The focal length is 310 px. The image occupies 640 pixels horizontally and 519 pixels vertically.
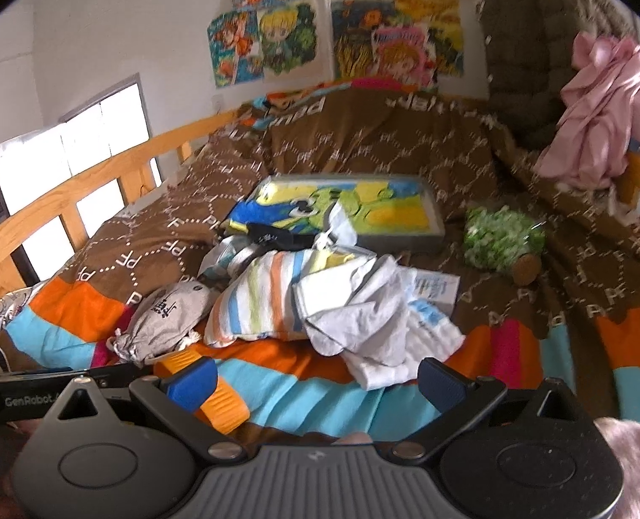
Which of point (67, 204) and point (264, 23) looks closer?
point (67, 204)

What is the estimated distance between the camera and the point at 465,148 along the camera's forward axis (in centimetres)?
66.4

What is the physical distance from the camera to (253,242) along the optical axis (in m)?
0.401

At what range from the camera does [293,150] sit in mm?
766

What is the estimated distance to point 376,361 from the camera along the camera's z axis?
272mm

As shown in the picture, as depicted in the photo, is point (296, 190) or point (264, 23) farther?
point (264, 23)

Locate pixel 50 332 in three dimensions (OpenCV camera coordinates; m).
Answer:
(-0.358, 0.087, 0.291)

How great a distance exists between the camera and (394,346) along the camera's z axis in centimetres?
28.0

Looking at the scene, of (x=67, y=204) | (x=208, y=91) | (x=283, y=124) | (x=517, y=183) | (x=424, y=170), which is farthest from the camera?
(x=208, y=91)

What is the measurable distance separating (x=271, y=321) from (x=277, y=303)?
0.019 metres

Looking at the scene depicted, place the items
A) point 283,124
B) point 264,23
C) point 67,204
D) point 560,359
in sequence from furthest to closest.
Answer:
point 264,23 > point 283,124 > point 67,204 > point 560,359

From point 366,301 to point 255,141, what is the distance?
2.495 feet

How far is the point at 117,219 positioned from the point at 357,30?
1130 millimetres

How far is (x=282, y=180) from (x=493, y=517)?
0.716 meters

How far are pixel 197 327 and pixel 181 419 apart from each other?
299mm

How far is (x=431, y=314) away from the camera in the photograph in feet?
1.011

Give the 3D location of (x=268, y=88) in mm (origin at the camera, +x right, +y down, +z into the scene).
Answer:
(-223, -764, 1234)

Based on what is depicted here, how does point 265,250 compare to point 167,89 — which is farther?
point 167,89

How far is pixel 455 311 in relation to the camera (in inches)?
13.55

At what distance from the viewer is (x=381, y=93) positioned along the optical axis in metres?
0.814

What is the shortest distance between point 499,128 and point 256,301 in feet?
2.632

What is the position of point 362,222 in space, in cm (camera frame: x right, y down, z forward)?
(7.6, -6.6, 55.9)

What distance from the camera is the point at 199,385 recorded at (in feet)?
0.352
